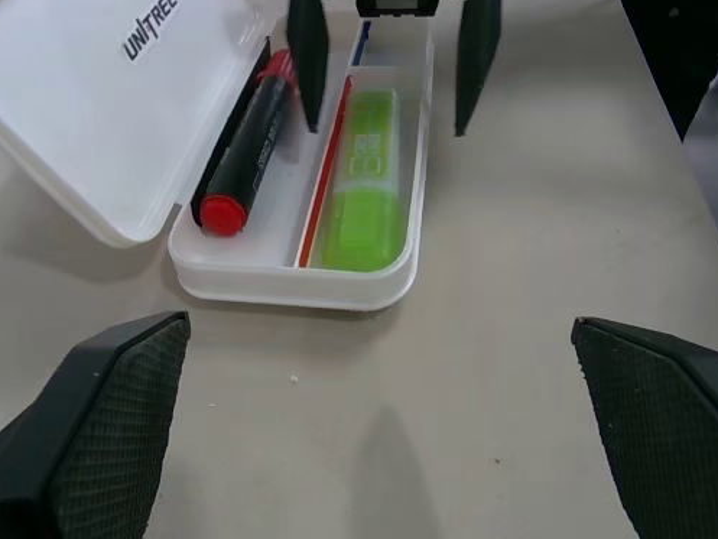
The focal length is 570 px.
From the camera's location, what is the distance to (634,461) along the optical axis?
83 millimetres

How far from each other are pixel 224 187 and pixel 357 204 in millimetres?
53

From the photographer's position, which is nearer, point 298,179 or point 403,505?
point 403,505

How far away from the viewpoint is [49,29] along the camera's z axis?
192 mm

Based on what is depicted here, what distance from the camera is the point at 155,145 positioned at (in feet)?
0.755

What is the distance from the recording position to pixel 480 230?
0.754 feet

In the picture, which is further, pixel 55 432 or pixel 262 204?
pixel 262 204

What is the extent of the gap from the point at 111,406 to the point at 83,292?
180 mm

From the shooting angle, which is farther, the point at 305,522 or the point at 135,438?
the point at 305,522

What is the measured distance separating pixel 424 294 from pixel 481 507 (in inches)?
3.12

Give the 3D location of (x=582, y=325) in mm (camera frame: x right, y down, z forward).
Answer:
(41, 10, 104)

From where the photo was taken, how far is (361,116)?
262 millimetres

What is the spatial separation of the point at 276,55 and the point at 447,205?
134mm

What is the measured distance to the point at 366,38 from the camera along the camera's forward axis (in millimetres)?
324

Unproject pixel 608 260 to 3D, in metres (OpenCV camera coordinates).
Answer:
(0.093, -0.003, 0.214)

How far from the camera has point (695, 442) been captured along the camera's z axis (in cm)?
6.9

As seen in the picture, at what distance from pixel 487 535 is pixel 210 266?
4.88 inches

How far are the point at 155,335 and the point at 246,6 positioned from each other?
280 millimetres

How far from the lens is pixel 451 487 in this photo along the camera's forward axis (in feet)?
0.543

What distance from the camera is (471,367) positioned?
7.50 inches

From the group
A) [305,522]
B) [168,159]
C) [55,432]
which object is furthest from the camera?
[168,159]

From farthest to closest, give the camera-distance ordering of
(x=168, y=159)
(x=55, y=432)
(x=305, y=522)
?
(x=168, y=159)
(x=305, y=522)
(x=55, y=432)

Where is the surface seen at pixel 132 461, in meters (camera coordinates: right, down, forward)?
(-0.030, 0.026, 0.075)
